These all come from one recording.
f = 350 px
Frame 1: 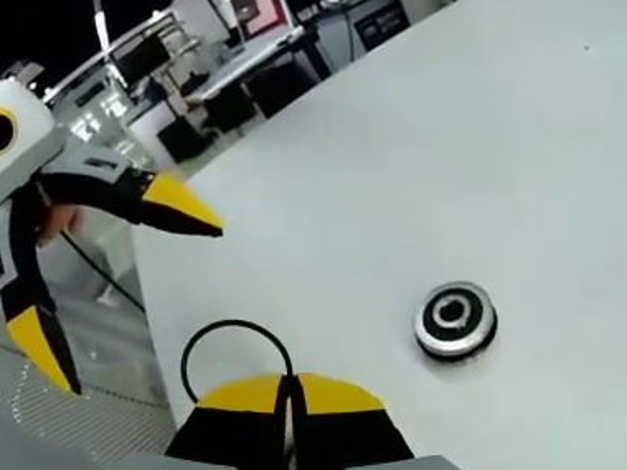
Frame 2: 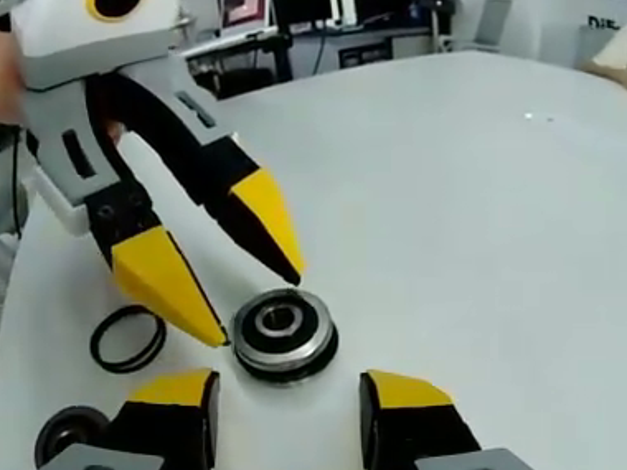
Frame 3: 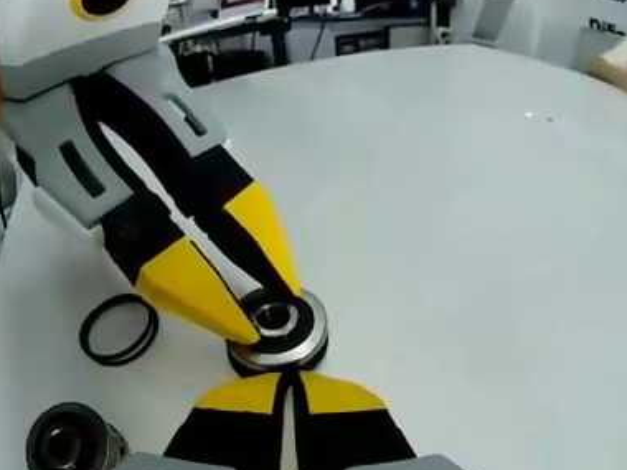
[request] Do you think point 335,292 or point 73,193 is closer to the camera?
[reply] Point 73,193
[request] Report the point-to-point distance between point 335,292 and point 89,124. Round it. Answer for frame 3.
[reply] 5 inches
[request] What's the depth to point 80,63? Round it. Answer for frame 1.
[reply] 151 inches
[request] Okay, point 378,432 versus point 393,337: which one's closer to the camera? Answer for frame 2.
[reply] Point 378,432
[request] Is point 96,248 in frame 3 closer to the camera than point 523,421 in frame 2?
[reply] No
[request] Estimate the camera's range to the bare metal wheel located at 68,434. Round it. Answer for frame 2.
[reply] 4 inches
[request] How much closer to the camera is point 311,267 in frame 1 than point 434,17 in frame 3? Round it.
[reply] 67 inches
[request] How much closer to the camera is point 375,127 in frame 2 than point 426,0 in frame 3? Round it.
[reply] 61 inches
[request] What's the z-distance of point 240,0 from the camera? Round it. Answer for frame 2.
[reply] 27 inches
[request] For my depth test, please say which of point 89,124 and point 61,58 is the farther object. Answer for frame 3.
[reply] Point 89,124
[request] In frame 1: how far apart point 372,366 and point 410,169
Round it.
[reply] 7 inches
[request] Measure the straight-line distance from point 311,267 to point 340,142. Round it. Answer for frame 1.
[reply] 8 inches
